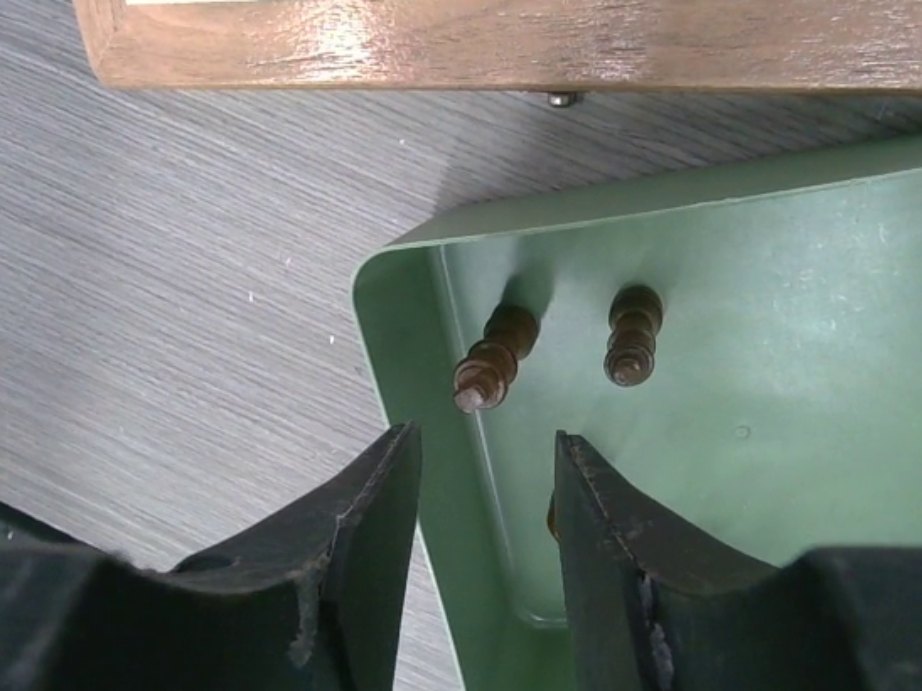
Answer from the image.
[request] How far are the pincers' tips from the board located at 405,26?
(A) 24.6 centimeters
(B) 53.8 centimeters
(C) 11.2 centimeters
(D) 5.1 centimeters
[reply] C
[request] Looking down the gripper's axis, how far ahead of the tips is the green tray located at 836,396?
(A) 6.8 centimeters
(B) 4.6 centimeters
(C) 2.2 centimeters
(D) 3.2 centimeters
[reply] B
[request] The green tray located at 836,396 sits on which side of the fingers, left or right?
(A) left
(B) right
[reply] B
